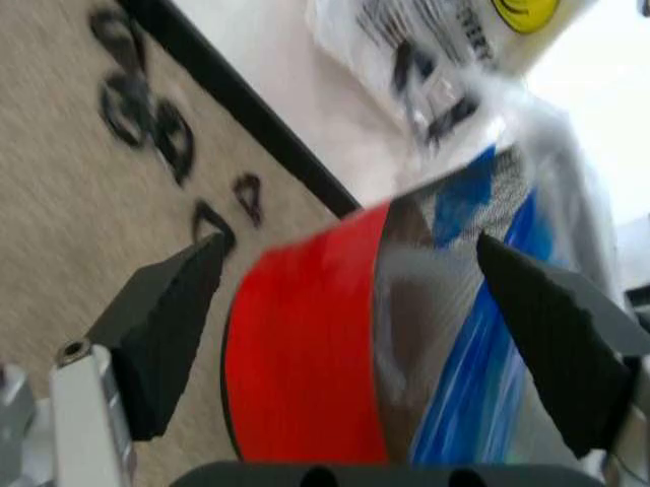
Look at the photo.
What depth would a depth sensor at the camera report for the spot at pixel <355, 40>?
34.9 centimeters.
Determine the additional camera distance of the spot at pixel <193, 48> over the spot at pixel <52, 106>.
10.5 centimeters.
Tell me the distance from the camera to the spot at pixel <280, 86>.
45.5 centimeters.
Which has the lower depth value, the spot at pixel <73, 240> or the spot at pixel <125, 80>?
The spot at pixel <73, 240>.
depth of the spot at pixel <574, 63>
30.0 centimeters.
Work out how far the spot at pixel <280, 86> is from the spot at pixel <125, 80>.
18.8 centimeters.
